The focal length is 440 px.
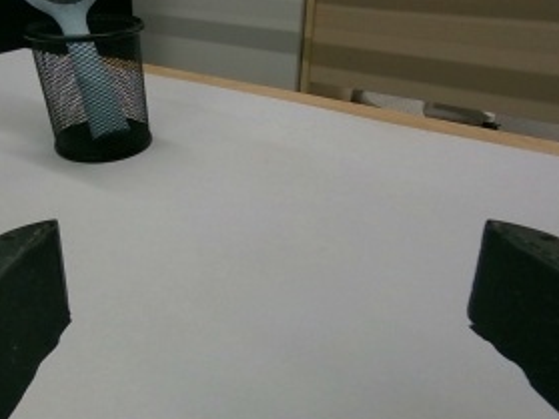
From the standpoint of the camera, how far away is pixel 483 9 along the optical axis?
1.252 meters

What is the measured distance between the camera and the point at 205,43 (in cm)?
163.7

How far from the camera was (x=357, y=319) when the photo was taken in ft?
0.712

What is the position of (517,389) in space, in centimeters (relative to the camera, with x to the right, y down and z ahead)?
(9.7, 7.4, 19.1)

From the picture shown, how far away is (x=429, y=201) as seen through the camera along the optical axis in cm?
31.7

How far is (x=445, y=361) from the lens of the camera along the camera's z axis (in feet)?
0.657

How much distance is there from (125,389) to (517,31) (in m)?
1.398

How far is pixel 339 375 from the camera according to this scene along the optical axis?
0.189m

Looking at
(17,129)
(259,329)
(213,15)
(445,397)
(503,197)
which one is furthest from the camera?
(213,15)

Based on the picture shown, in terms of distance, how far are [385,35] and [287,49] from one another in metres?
0.324

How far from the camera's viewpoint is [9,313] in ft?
0.213

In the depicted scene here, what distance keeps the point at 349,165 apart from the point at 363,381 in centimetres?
20.1

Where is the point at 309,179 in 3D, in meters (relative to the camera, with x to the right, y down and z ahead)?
(0.022, -0.023, 0.334)

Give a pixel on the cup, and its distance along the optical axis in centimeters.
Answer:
(95,89), 30.9 centimeters

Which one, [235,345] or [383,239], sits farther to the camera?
[383,239]

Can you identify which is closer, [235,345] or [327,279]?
[235,345]

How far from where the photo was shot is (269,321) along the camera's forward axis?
21.1cm

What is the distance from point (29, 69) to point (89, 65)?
0.336 meters
